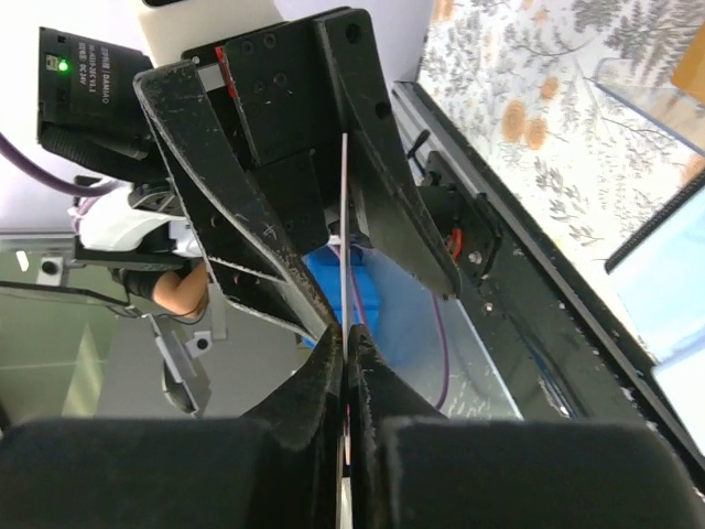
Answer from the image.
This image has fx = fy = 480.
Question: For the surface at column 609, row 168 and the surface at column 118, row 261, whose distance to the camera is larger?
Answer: the surface at column 118, row 261

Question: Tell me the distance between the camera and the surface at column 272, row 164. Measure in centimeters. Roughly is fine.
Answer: around 20 cm

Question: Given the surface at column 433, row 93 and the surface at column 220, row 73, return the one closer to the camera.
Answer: the surface at column 220, row 73

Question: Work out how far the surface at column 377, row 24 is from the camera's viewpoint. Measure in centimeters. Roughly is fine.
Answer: around 71 cm

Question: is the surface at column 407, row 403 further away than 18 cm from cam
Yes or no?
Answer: no

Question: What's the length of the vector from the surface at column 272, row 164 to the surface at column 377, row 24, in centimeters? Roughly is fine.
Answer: around 60 cm

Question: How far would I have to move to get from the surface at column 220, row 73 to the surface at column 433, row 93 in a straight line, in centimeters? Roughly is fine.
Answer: around 51 cm

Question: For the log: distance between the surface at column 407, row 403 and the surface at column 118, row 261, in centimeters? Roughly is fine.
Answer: around 51 cm

